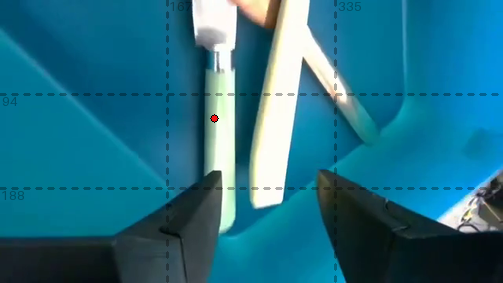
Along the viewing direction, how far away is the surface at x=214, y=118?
12.1 centimetres
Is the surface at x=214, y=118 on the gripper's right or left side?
left
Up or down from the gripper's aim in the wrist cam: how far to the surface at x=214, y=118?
2.3 centimetres up
